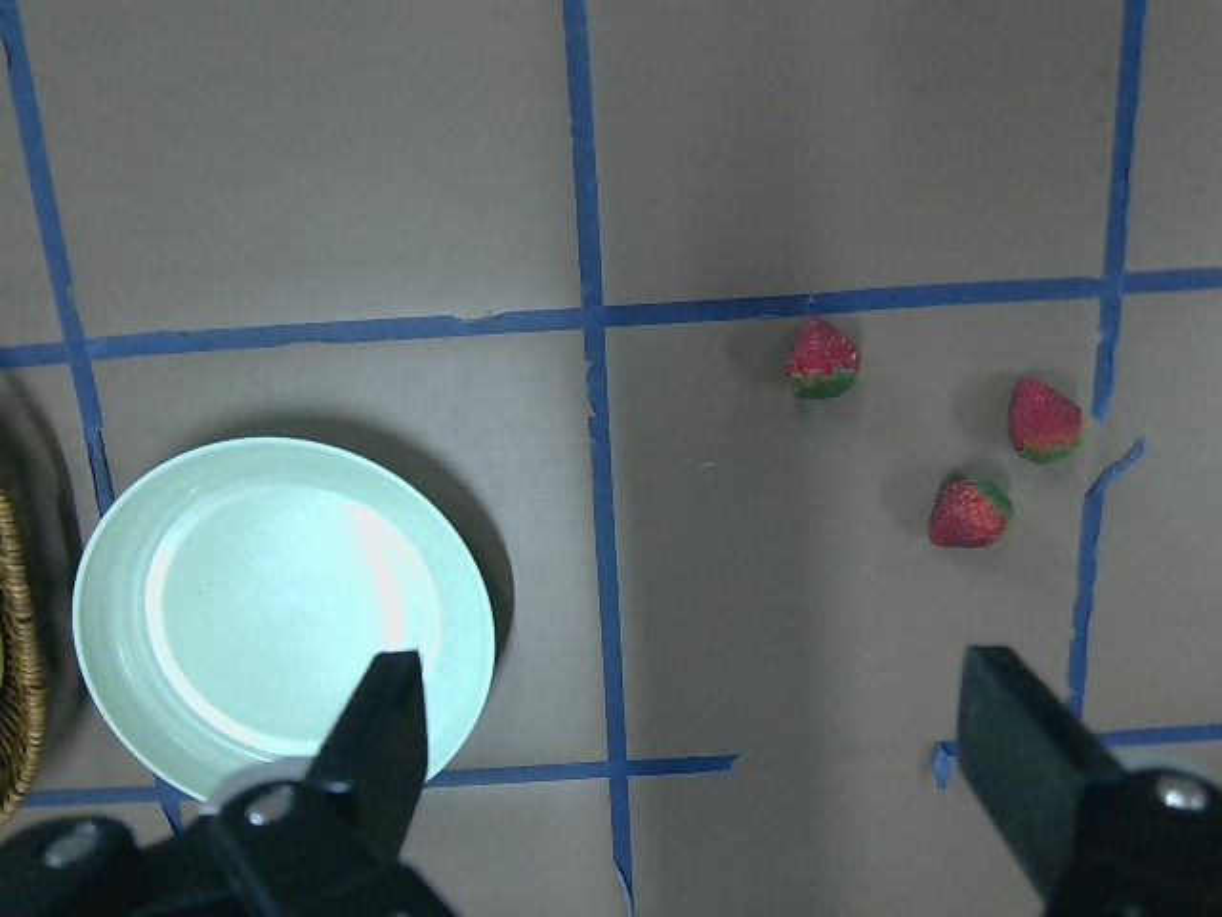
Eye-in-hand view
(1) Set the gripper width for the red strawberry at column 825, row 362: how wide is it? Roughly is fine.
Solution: 3 cm
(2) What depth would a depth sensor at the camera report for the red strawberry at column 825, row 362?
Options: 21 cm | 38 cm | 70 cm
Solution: 38 cm
